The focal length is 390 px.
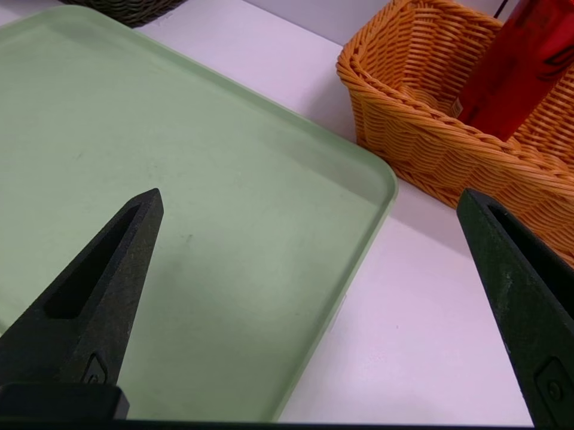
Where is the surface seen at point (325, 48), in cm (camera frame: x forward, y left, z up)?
(45.1, -4.4, 19.3)

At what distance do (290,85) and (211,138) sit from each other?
118 mm

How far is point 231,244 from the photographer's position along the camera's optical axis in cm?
26.7

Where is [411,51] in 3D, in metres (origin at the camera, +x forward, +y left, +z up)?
(0.391, -0.124, 0.163)

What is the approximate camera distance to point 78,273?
0.081m

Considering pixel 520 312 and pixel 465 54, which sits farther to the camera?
pixel 465 54

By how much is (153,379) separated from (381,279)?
161 mm

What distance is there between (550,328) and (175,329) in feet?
0.639

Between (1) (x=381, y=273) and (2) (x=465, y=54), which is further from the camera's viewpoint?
(2) (x=465, y=54)

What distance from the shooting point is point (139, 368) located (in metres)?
0.209

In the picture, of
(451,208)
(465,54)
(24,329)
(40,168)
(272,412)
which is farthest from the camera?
(465,54)

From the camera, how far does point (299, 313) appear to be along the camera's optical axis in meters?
0.246

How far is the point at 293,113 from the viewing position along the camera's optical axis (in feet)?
1.134

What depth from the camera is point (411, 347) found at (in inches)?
9.78

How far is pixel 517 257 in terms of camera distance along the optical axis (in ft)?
0.295

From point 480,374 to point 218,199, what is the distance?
21.0 cm

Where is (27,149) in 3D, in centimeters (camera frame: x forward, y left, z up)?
(28.4, 19.5, 5.0)

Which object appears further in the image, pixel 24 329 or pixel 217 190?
pixel 217 190

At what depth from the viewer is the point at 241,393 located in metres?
0.212

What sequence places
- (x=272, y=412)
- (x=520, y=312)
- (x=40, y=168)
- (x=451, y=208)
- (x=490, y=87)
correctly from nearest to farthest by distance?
(x=520, y=312) → (x=272, y=412) → (x=40, y=168) → (x=490, y=87) → (x=451, y=208)

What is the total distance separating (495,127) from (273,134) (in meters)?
0.182

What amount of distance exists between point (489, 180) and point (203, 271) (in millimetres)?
207

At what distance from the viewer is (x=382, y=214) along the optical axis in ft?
0.970
